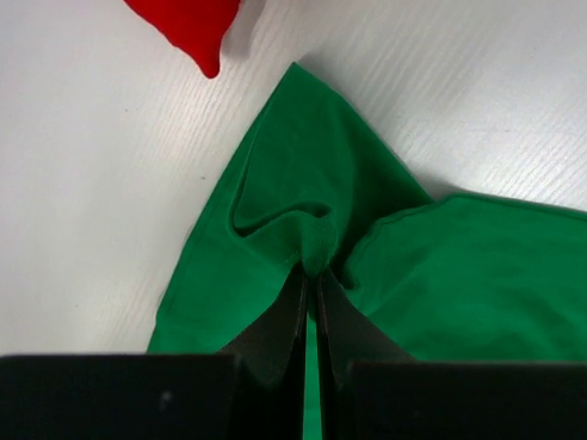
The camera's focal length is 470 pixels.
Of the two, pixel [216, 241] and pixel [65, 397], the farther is pixel [216, 241].
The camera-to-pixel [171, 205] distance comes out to 0.286 m.
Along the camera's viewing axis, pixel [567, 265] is 0.239 m out.
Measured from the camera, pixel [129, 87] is 0.253 m away.
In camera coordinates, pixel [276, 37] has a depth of 0.221 m.
